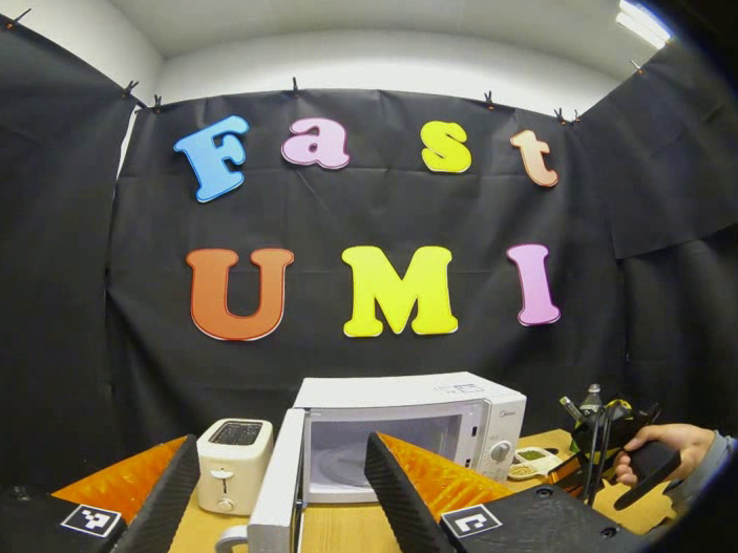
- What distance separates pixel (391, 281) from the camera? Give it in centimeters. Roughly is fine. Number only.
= 99
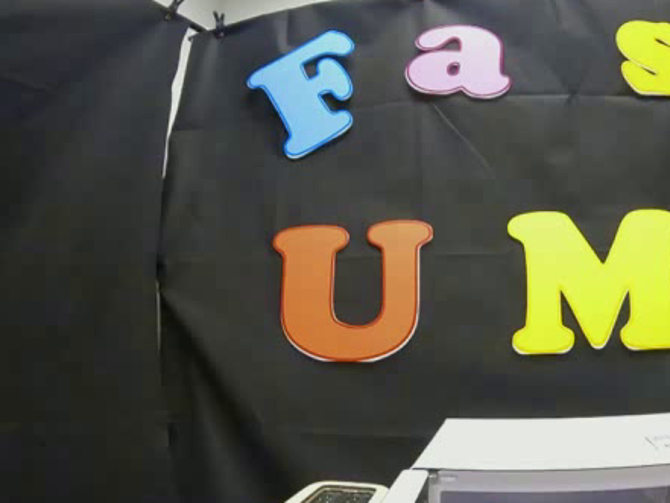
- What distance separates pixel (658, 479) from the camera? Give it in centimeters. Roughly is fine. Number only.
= 34
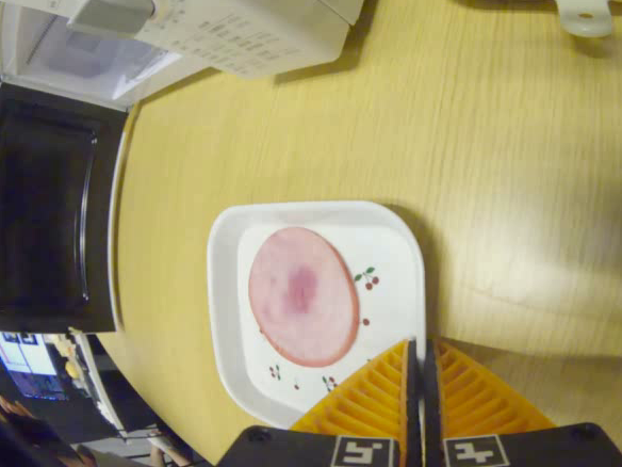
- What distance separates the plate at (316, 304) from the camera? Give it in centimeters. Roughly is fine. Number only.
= 19
